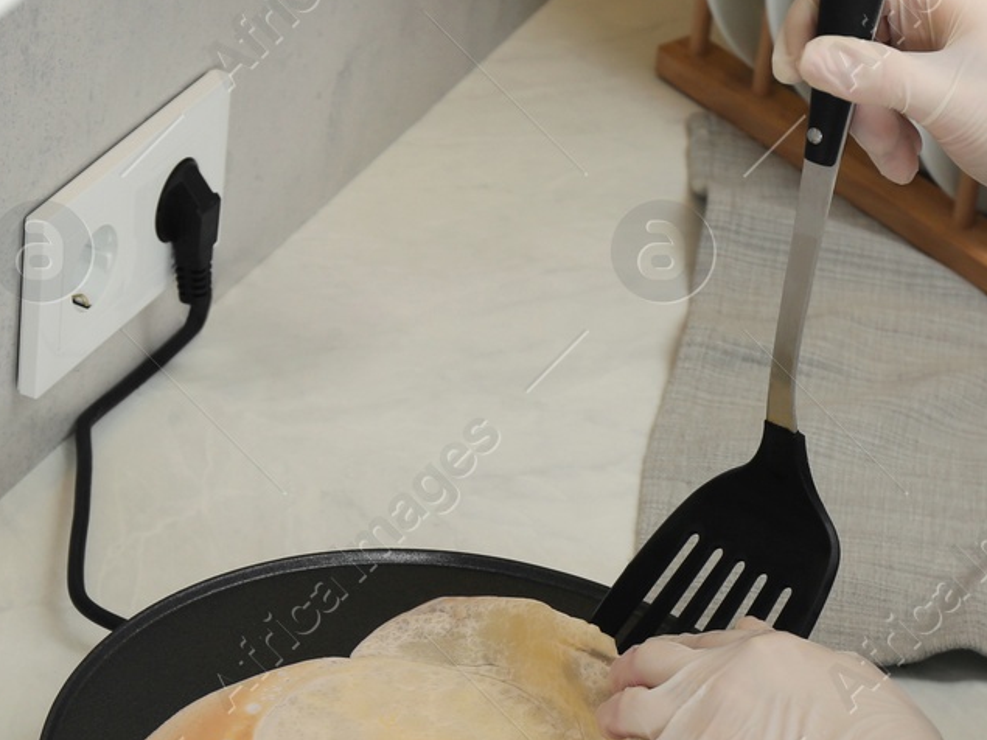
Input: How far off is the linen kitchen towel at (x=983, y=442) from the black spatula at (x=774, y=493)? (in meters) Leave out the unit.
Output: 0.32
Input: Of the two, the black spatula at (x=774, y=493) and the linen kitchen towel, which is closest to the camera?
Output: black spatula
